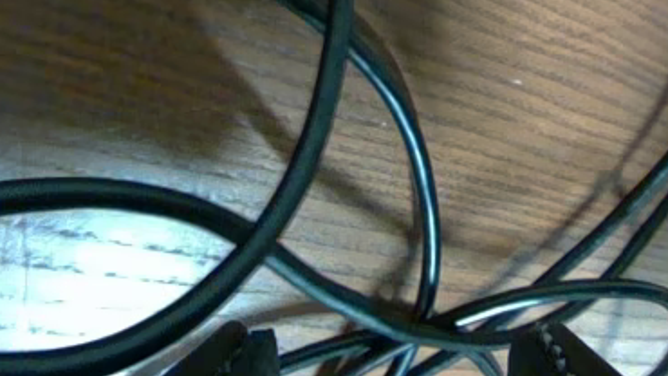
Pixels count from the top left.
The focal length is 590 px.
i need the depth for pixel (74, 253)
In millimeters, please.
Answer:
119 millimeters
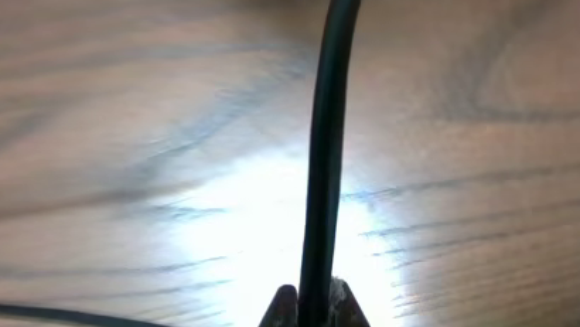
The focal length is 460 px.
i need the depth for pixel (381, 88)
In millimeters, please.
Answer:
174 millimeters
